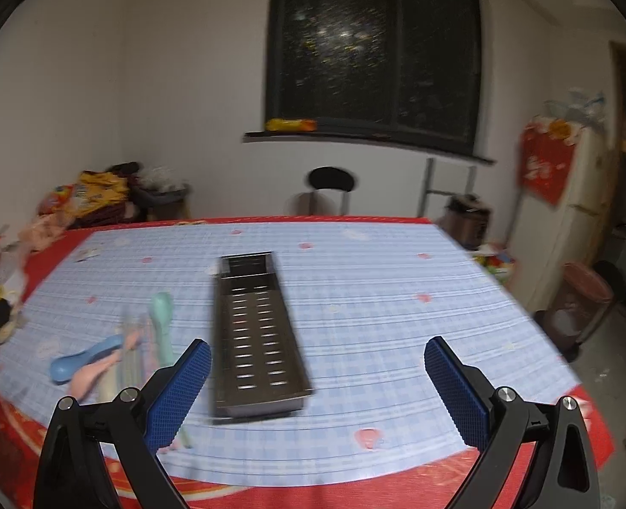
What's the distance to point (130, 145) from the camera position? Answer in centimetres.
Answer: 114.6 cm
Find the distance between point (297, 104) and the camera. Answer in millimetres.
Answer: 1286 mm
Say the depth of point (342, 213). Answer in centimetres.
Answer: 132.3 cm
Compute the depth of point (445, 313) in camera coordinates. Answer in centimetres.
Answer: 38.7 cm
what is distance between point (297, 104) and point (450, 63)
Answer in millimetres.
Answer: 1056 mm
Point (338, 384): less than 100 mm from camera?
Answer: no
